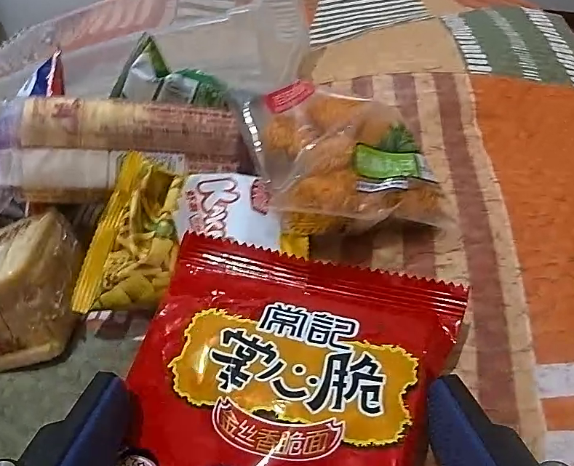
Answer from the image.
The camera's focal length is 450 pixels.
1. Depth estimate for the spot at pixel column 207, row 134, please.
7.5 in.
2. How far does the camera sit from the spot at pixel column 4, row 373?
5.8 in.
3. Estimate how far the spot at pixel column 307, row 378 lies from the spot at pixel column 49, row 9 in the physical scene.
75.1 in.
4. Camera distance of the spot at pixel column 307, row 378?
4.2 in.
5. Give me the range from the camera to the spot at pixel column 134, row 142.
6.9 in.
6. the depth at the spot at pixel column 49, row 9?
57.6 in.
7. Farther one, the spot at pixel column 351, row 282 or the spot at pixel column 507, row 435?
The spot at pixel column 351, row 282.
